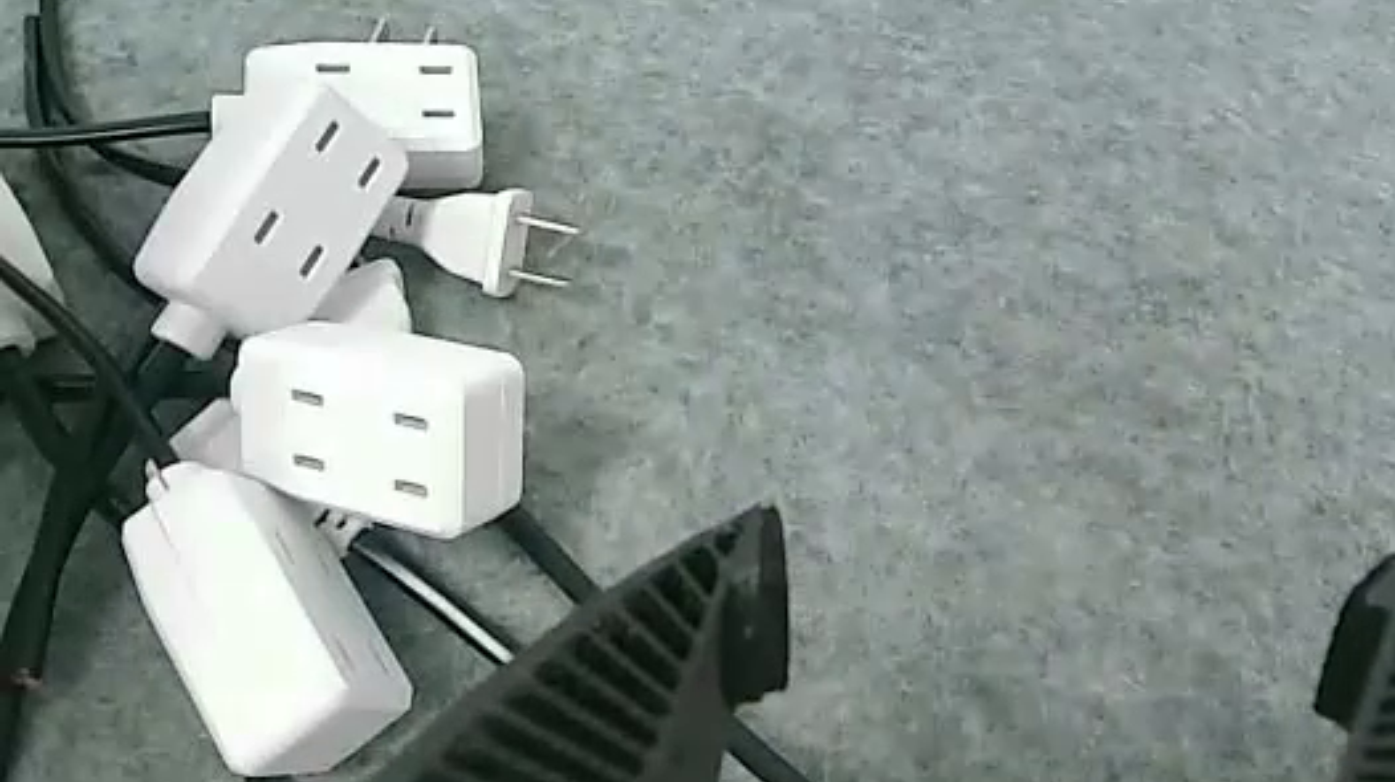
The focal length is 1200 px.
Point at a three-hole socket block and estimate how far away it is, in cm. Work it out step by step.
Position in the image: (271, 208)
Edges: (189, 328), (351, 105)
Apparent size = √((351 − 189)² + (328 − 105)²) = 276 px
Physical size ≈ 5.3 cm
Distance from the camera = focal length × physical size / apparent size = 1200 × 5.3 / 276 = 23.0 cm
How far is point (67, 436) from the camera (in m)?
0.23
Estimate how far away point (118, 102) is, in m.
0.29
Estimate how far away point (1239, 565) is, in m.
0.27
